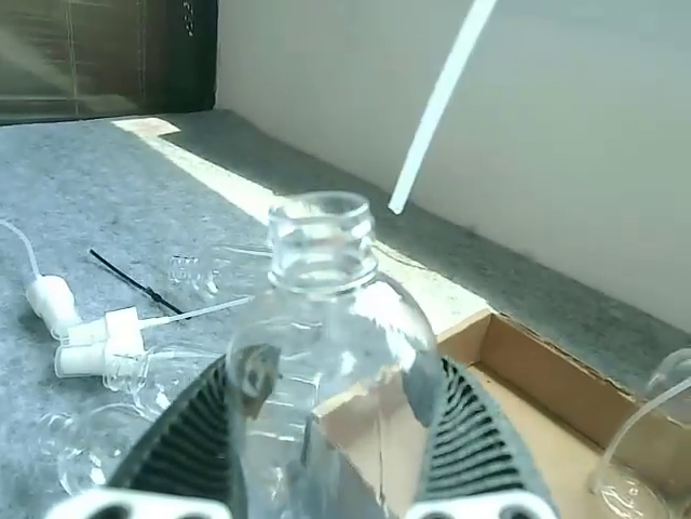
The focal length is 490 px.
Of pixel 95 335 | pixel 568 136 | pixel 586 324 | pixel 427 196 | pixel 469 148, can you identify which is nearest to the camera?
pixel 95 335

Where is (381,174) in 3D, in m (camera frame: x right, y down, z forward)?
(0.028, -0.100, 0.571)

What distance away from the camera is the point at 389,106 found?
1.760ft

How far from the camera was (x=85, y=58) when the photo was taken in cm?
59.3

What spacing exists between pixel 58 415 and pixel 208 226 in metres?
0.215

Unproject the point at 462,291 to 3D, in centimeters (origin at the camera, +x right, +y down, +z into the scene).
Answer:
(8.8, 2.6, 40.8)

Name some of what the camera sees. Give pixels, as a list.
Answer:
- clear open bottle (325, 280)

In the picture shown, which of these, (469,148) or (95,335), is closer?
(95,335)

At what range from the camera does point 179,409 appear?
0.093 metres

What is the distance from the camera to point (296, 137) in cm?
64.5

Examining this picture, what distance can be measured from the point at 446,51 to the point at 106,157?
1.208 ft

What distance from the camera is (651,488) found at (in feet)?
0.840

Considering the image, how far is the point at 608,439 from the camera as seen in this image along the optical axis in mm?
274

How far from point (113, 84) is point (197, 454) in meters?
0.664

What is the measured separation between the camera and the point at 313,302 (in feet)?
0.319

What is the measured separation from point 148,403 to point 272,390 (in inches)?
7.64

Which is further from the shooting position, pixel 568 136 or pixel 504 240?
pixel 504 240

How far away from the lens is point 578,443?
11.03 inches
